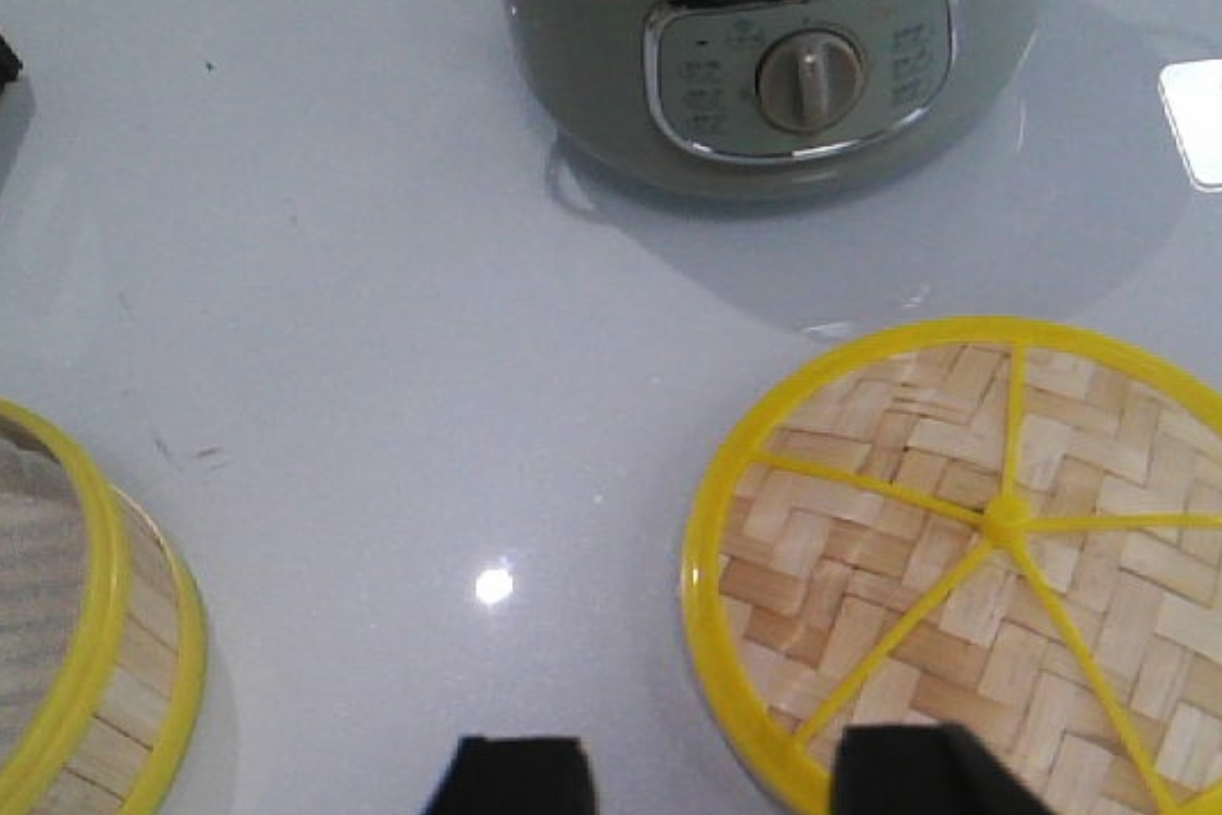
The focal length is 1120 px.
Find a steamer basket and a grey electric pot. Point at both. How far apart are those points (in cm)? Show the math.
Steamer basket: at (88, 644), depth ≈ 35.9 cm
Grey electric pot: at (724, 90), depth ≈ 43.8 cm
Difference across the image ≈ 28.8 cm
Depth difference = 43.8 − 35.9 = 7.9 cm
Distance = √(difference across the image² + depth difference²) = √(28.8² + 7.9²) = 29.9 cm
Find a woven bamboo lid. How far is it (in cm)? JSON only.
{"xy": [998, 525], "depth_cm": 37.4}
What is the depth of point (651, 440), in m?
0.462
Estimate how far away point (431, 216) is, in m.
0.542
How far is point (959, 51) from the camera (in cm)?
45.2
